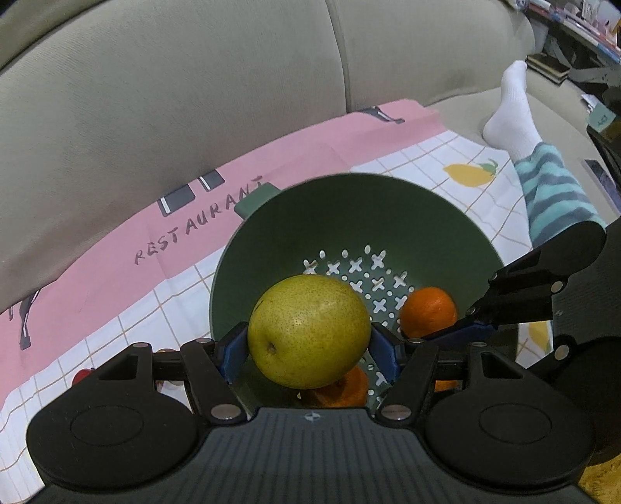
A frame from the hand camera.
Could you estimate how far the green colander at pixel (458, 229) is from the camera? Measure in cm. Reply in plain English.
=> I'd estimate 20.0 centimeters.
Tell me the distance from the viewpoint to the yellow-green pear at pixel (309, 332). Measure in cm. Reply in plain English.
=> The depth is 11.2 centimeters.
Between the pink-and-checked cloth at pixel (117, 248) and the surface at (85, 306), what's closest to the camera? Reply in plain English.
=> The surface at (85, 306) is closer.
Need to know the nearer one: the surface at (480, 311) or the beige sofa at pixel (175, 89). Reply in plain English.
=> I'd say the surface at (480, 311).
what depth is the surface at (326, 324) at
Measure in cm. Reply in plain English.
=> The depth is 11.4 centimeters.
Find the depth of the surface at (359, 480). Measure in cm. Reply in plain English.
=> It's roughly 4.0 centimeters from the lens.
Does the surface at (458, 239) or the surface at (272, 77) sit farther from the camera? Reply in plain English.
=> The surface at (272, 77) is the farther one.
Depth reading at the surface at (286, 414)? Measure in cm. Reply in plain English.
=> It's 6.0 centimeters away.
